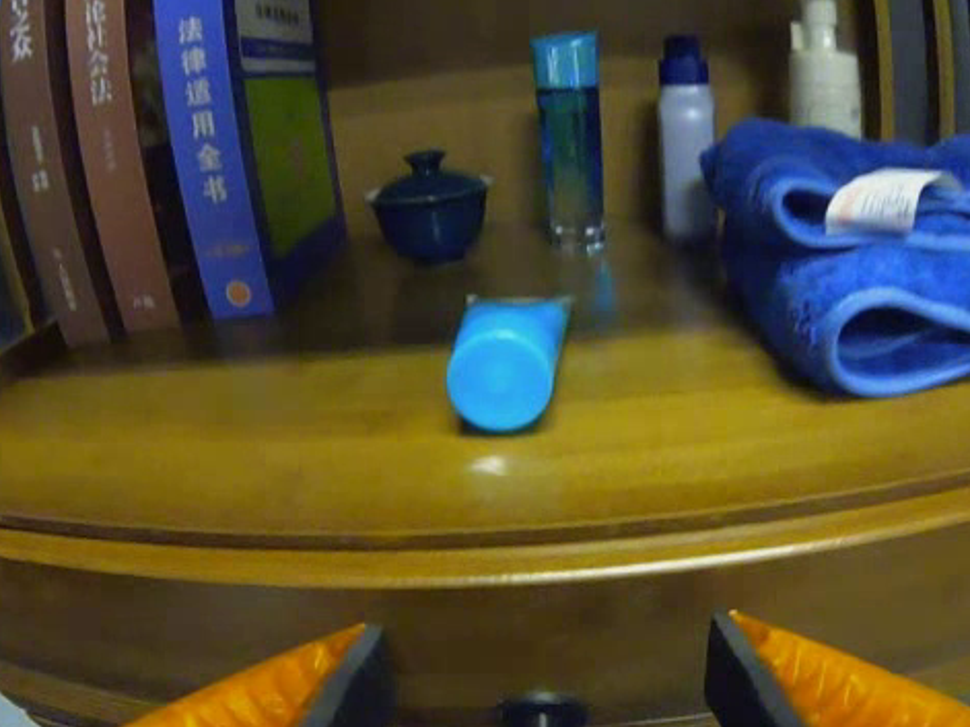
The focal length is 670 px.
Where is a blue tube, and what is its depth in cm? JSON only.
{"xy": [507, 359], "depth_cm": 18.4}
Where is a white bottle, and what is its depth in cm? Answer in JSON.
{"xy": [684, 136], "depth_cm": 35.0}
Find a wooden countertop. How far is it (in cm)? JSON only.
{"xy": [281, 441], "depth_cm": 19.9}
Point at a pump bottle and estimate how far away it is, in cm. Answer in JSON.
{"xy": [818, 56], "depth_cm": 33.2}
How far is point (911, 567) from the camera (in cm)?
14.0
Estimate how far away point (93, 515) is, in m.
0.158
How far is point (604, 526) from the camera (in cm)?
15.0
